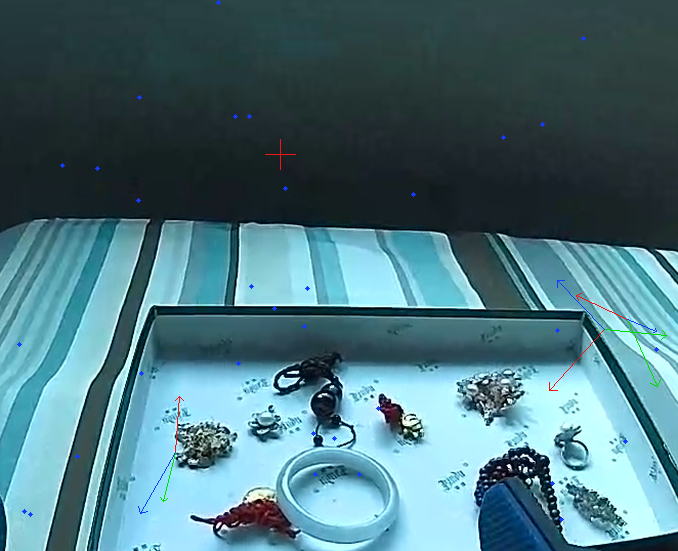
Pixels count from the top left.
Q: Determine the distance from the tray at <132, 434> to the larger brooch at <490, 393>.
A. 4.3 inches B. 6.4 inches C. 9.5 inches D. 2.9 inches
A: C.
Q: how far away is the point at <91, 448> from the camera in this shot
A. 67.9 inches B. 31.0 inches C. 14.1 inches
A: C.
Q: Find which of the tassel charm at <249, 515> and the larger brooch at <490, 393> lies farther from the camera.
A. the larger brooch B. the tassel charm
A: A.
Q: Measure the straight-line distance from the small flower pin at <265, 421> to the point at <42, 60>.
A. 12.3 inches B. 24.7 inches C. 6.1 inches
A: B.
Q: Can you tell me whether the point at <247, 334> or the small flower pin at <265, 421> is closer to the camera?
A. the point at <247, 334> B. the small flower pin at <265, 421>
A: B.
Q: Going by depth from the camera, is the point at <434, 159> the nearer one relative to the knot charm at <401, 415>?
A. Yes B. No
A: B.
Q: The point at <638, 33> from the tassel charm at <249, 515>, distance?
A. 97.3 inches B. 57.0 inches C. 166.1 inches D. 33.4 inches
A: D.
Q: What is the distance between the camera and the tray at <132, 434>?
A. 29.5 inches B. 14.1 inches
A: B.
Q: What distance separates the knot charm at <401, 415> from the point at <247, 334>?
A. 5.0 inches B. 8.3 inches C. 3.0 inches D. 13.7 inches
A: A.
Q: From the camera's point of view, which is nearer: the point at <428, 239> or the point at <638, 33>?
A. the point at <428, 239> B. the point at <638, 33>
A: A.
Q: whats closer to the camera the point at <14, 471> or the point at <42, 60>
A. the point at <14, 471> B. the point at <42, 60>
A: A.
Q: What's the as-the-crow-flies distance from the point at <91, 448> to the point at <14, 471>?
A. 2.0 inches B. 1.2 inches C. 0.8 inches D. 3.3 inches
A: A.
